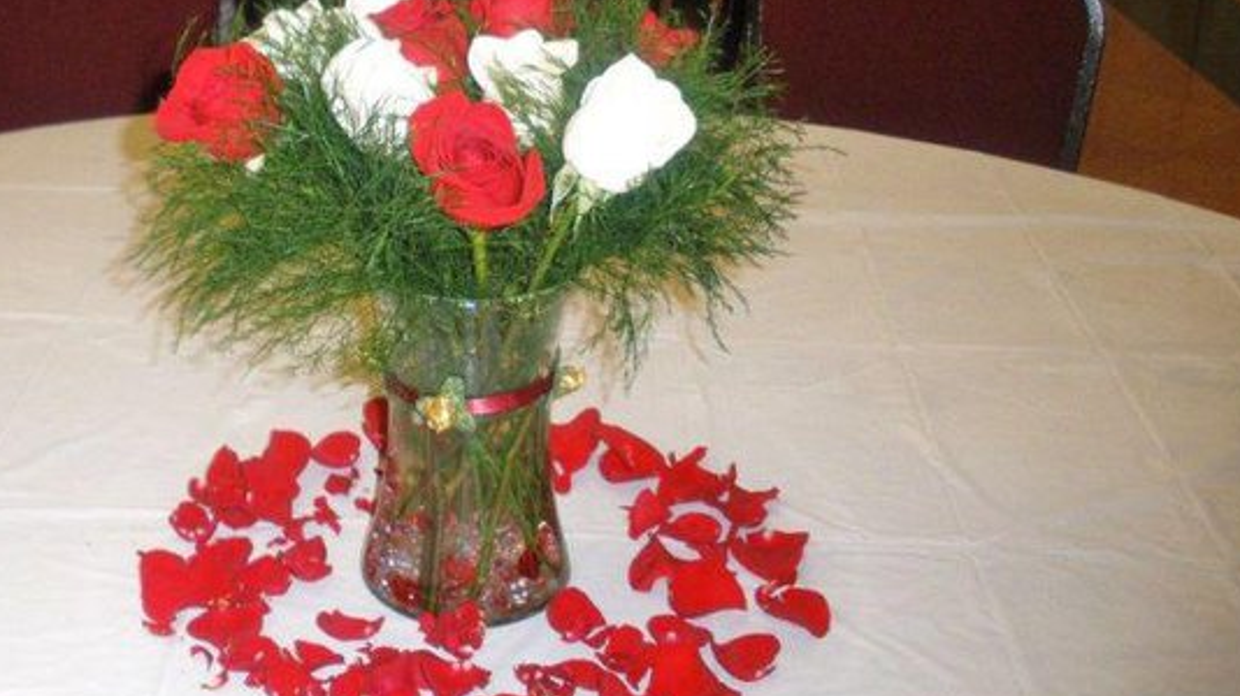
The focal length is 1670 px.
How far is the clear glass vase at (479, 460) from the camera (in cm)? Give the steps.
Edge pixels: (481, 300), (489, 625)
Physical span ~ 21.1 cm
Span in pixels = sqrt((489 - 481)**2 + (625 - 300)**2) = 325 px
Depth = focal length * physical span / span in pixels = 1670 * 21.1 / 325 = 108.4 cm
